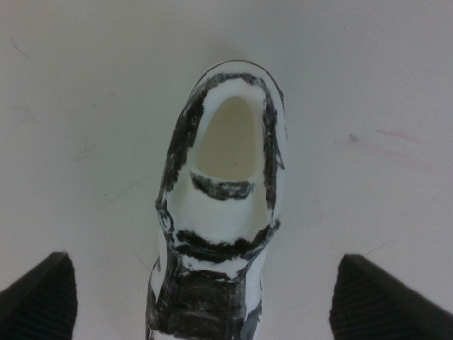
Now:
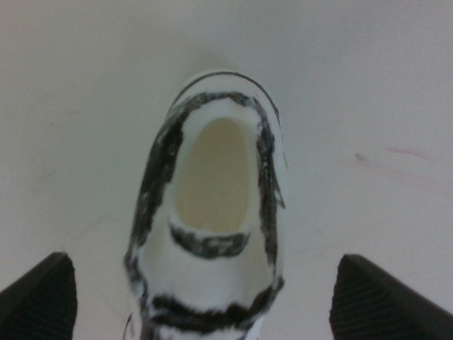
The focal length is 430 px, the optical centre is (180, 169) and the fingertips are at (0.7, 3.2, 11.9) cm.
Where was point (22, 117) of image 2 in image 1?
[68, 98]
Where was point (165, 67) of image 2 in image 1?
[187, 57]
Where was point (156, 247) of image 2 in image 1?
[182, 196]
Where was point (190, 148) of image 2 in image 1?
[209, 121]
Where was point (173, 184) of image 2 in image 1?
[195, 148]
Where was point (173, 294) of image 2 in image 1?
[193, 229]
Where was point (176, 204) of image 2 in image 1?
[197, 163]
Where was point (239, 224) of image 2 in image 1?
[246, 177]
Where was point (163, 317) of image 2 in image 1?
[185, 247]
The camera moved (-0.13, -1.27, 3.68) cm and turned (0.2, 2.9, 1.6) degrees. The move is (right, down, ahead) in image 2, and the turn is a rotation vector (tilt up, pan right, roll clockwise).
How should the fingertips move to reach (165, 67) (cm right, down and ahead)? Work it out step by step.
Match in image 1: (187, 57)
Lens distortion: small
With the camera's turn undone = (187, 57) rotated by (-0.2, -2.9, -1.6) degrees = (162, 59)
Disparity in y = 59 - 67 = -8 px, too small to triangulate
Depth ≈ 19.2 cm
Right of the camera = (x - centre x) * depth / focal length = (165 - 180) * 19.2 / 430 = -0.7 cm
Down from the camera = (y - centre y) * depth / focal length = (67 - 169) * 19.2 / 430 = -4.6 cm
Offset = (right, down, depth) - fingertips = (-0.7, -4.6, 19.2) - (0.7, 3.2, 11.9) = (-1.4, -7.8, 7.3) cm
Would closing now pinch that exact spot? no
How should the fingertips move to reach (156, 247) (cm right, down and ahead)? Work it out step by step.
Match in image 1: (182, 196)
Lens distortion: small
With the camera's turn undone = (182, 196) rotated by (-0.2, -2.9, -1.6) degrees = (161, 198)
Disparity in y = 198 - 247 = -49 px
Pixels from centre = 198 - 169 = 29 px
Depth = (focal length * move down - pixels from centre * move ahead) / disparity = (430 * (-1.27) - 29 * 3.68) / (-49) = (-546.1 - 106.72) / (-49) = -652.82 / (-49) = 13.3 cm
Right of the camera = (x - centre x) * depth / focal length = (156 - 180) * 13.3 / 430 = -0.7 cm
Down from the camera = (y - centre y) * depth / focal length = (247 - 169) * 13.3 / 430 = 2.4 cm
Offset = (right, down, depth) - fingertips = (-0.7, 2.4, 13.3) - (0.7, 3.2, 11.9) = (-1.4, -0.8, 1.4) cm
Would closing now pinch that exact spot? no
